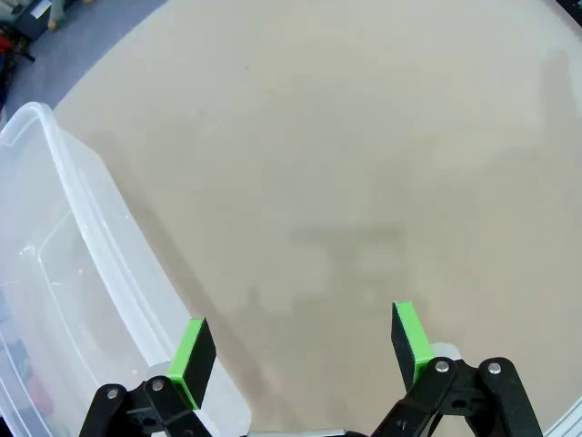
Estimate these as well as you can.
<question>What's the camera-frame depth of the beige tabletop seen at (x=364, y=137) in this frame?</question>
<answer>Around 0.255 m.</answer>
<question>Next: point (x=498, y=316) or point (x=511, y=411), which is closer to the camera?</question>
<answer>Point (x=511, y=411).</answer>
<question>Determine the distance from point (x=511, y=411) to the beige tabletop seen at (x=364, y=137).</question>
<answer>Around 0.223 m.</answer>
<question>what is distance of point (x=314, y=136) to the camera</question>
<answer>Around 0.262 m.</answer>
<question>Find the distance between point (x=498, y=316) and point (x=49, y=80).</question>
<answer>Around 1.986 m.</answer>
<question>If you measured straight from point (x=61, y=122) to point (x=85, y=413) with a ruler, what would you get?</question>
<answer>Around 0.336 m.</answer>
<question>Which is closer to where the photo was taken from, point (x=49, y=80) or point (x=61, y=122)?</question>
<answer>Point (x=61, y=122).</answer>
